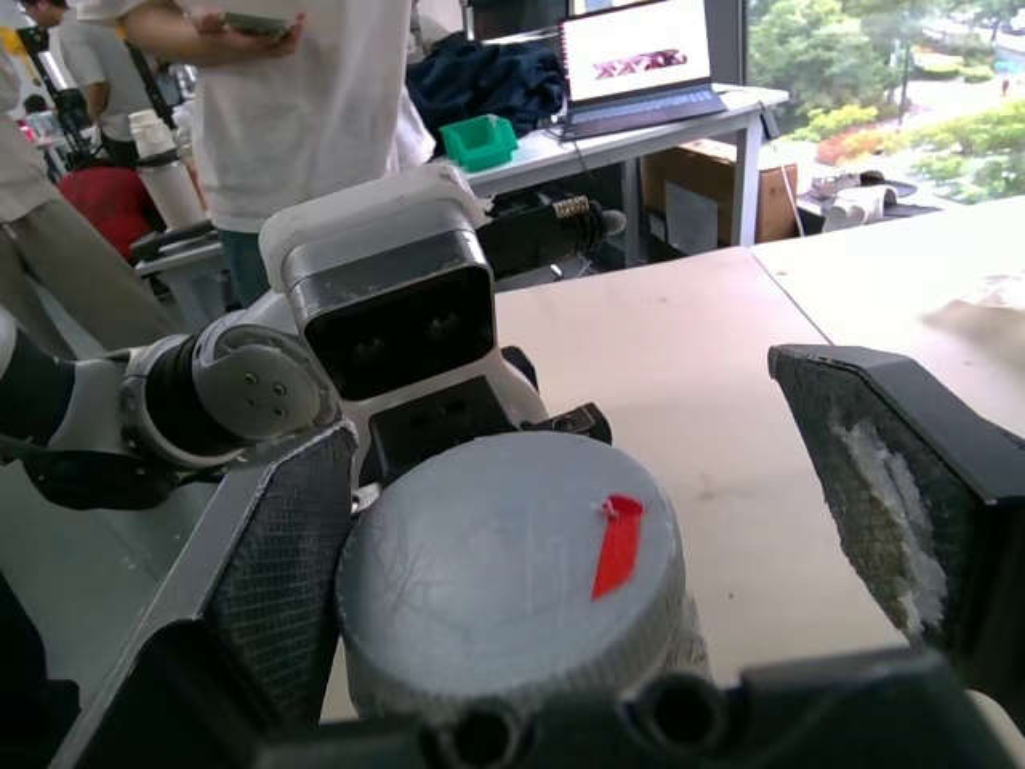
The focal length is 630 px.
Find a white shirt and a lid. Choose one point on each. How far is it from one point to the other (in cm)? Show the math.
White shirt: pixel (311, 124), depth: about 96.1 cm
Lid: pixel (497, 575), depth: about 7.8 cm
Offset in the image plane: about 51.2 cm
Depth offset = 96.1 - 7.8 = 88.3 cm
Total distance = sqrt(offset in the image plane^2 + depth offset^2) = sqrt(51.2^2 + 88.3^2) = 102.1 cm
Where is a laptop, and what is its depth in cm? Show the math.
Pixel: (635, 60)
Edges: (568, 79), (708, 52)
Span in pixels = sqrt((708 - 568)^2 + (79 - 52)^2) = 143 px
Physical span: about 30.2 cm
Distance = focal length * physical span / span in pixels = 630 * 30.2 / 143 = 133.0 cm
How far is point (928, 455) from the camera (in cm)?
6.5
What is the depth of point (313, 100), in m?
0.953
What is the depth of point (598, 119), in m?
1.317
